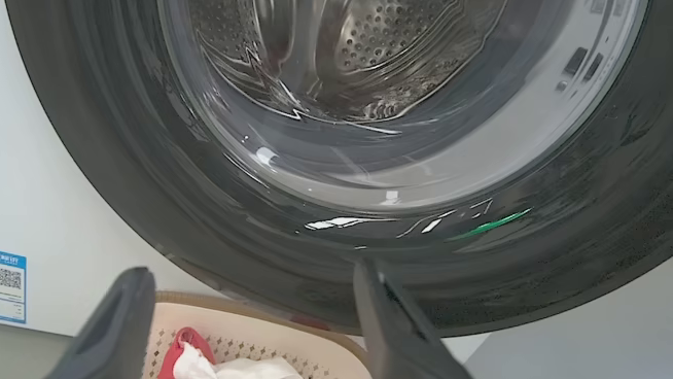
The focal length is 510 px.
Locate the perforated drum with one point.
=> (395, 22)
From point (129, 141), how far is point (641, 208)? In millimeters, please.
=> 352 mm
